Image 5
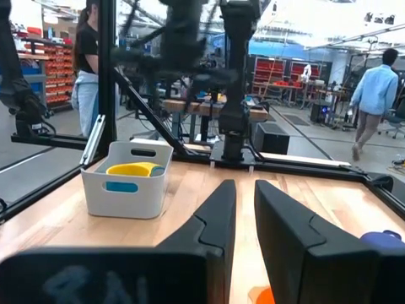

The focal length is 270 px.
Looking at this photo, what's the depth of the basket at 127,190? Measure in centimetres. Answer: 44.3cm
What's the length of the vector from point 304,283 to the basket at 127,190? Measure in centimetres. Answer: 40.6cm
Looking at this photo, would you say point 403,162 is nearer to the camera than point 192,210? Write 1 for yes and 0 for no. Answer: 0
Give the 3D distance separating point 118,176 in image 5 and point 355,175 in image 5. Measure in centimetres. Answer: 61.3cm
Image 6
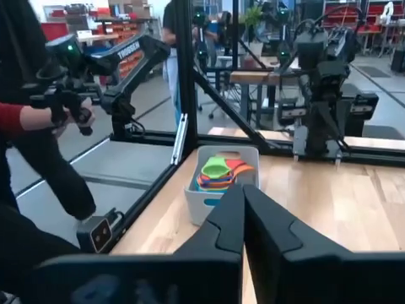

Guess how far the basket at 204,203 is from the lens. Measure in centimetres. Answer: 47.4cm
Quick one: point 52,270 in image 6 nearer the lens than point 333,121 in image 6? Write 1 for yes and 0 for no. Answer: 1
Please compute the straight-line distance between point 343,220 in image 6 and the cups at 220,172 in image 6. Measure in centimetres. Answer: 24.7cm
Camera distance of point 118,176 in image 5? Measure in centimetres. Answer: 43.1cm
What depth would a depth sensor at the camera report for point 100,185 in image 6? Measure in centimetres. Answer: 206.7cm
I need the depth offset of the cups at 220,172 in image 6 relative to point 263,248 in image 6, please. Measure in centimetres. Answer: 44.8cm
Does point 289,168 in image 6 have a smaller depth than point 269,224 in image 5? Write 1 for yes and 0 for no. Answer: 0
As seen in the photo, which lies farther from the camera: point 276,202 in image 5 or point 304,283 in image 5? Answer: point 276,202 in image 5
